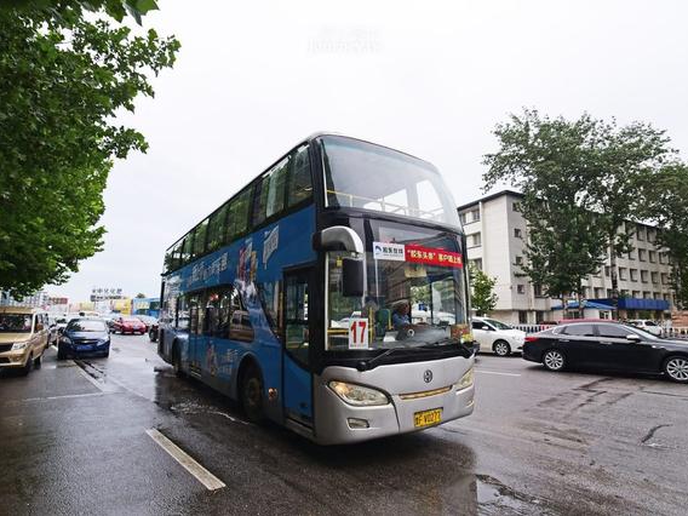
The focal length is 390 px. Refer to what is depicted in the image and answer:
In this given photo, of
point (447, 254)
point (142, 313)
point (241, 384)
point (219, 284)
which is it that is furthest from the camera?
point (142, 313)

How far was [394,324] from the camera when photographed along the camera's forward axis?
453cm

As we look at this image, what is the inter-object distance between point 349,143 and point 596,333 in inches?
382

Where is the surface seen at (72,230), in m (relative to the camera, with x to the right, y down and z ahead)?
(-12.12, -1.21, 17.57)

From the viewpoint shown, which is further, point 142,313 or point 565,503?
point 142,313

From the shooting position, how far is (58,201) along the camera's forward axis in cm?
1137

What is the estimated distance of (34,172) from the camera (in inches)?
275

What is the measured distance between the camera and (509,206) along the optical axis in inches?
1486

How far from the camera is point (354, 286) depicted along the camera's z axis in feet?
13.1

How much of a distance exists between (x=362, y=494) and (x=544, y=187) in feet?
105

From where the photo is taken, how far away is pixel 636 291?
47380 millimetres

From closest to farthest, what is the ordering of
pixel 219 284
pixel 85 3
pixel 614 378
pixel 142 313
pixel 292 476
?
pixel 85 3 → pixel 292 476 → pixel 219 284 → pixel 614 378 → pixel 142 313

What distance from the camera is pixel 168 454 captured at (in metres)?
4.77

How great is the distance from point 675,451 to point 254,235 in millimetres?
6315

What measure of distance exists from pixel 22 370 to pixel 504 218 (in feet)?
121

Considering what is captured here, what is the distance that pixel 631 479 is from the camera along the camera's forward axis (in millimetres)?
4013

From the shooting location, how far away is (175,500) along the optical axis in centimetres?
360

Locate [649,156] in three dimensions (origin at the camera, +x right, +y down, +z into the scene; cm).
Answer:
(2265, -749, 2896)

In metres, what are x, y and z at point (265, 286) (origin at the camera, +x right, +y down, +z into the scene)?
(-1.14, 0.42, 5.74)

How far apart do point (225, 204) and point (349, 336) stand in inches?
199

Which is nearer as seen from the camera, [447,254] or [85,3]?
[85,3]

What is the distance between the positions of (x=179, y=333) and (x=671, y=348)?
12346 millimetres

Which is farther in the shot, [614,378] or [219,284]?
[614,378]
